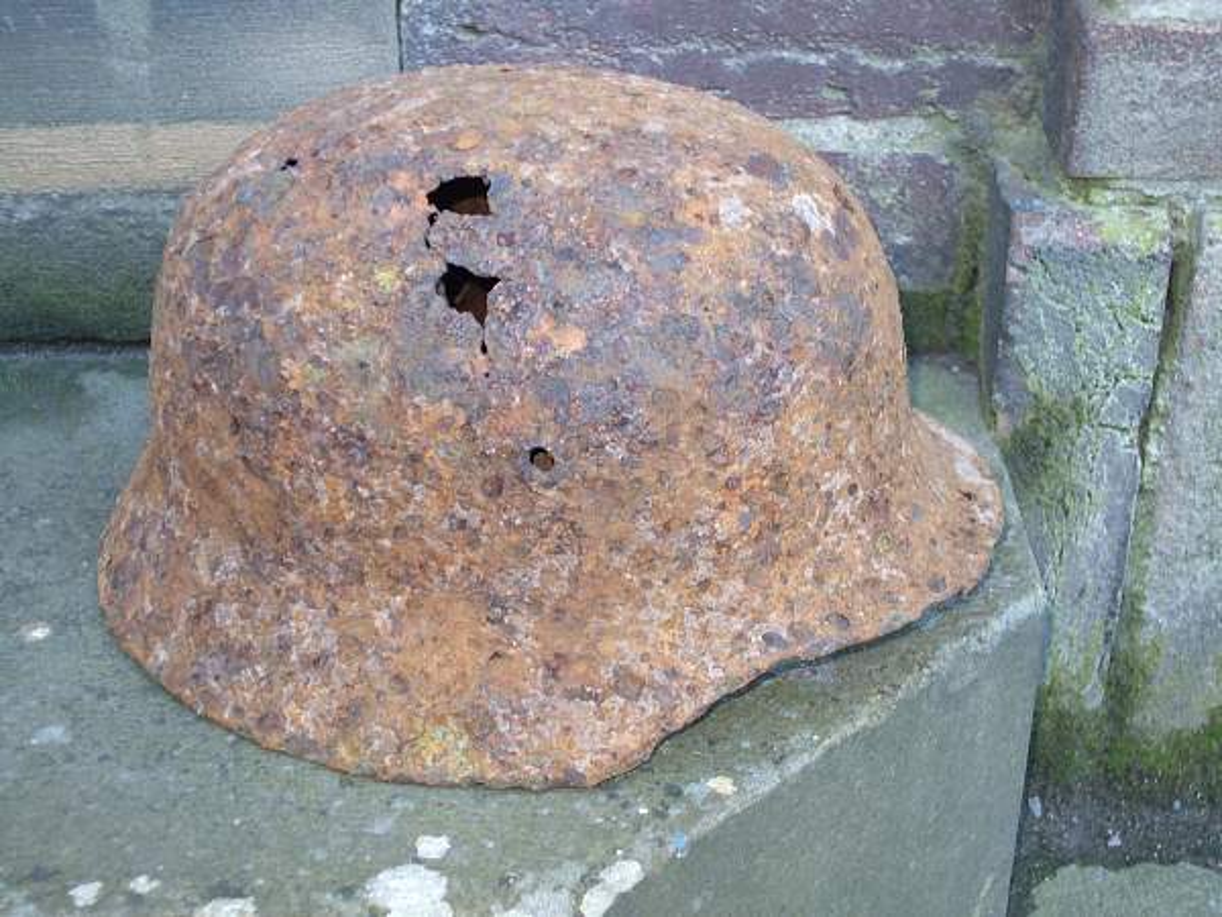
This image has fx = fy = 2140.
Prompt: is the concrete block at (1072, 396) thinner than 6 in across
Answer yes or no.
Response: Yes

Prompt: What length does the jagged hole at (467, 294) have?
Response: 1.2 in end to end.

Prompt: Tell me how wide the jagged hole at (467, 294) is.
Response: Around 0.7 in, I'd say.

